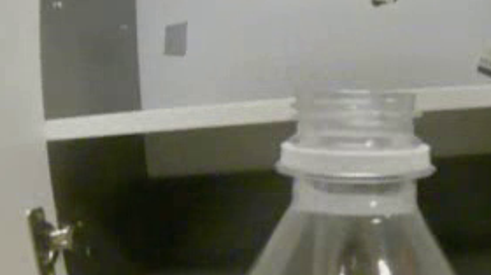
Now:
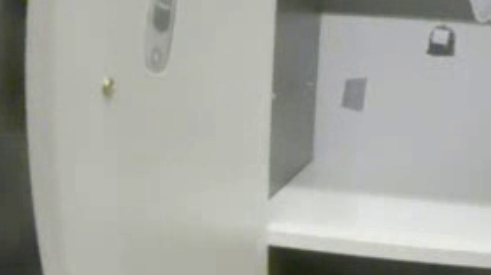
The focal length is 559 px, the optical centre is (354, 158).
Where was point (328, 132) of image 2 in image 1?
[153, 81]
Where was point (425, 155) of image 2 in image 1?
[257, 91]
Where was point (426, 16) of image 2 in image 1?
out of view
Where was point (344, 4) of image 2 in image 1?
out of view
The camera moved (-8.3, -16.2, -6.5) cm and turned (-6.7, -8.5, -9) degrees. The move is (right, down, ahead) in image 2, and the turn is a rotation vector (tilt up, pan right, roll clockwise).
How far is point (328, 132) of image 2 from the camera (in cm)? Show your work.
Match in image 1: (153, 81)
Lens distortion: too large to triangulate
Depth by eye ≈ 68.5 cm
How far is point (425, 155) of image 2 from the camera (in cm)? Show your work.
Match in image 1: (257, 91)
Lens distortion: too large to triangulate
Depth by eye ≈ 67.7 cm
